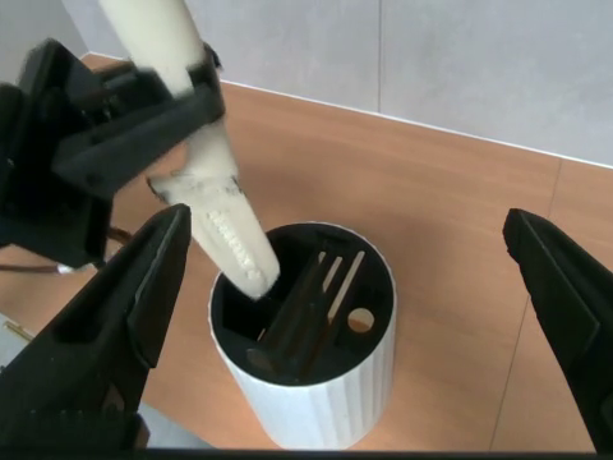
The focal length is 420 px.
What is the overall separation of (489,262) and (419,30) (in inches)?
13.87

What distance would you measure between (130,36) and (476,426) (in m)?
0.463

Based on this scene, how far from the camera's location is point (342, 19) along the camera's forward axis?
0.654 metres

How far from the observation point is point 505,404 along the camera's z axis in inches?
17.37

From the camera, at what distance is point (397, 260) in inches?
23.04

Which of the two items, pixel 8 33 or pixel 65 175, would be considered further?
pixel 8 33

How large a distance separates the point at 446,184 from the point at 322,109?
285 millimetres

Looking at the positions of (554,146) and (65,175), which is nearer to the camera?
(65,175)

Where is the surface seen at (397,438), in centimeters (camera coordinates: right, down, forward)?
(9.7, 22.1, 43.4)

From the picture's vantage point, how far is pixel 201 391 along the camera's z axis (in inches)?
19.46

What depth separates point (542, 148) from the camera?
628 mm

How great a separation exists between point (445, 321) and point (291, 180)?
0.359 m

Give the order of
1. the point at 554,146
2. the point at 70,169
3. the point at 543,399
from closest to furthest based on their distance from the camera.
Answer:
the point at 70,169 → the point at 543,399 → the point at 554,146

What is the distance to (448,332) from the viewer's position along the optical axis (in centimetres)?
50.3

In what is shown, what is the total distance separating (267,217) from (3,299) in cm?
42.1

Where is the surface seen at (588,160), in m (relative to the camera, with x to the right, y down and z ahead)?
(0.423, -0.104, 0.603)

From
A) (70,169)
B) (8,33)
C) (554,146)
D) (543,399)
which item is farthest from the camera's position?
(8,33)

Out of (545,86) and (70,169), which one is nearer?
(70,169)

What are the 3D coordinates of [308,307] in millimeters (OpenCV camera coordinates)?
(2, 59, 317)

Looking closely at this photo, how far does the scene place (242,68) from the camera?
33.61 inches

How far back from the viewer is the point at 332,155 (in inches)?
29.77

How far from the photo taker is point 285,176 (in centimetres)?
74.4
